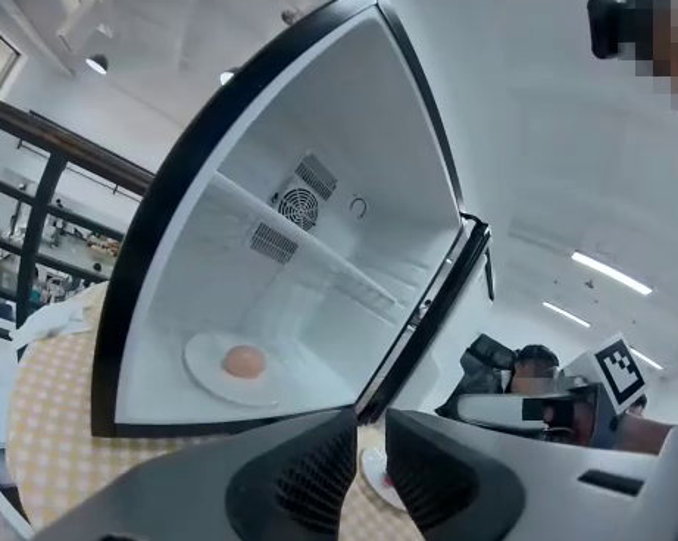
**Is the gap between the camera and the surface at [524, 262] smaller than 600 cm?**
Yes

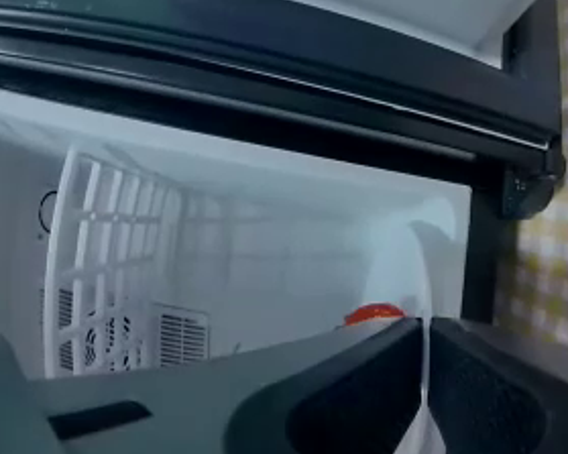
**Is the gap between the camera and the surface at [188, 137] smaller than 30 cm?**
Yes

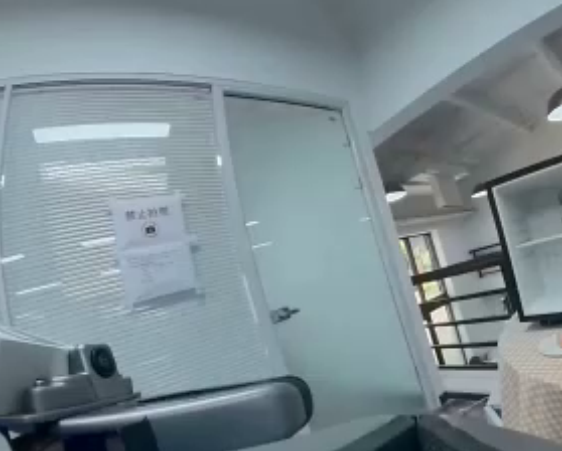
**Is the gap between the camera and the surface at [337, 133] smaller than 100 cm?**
No

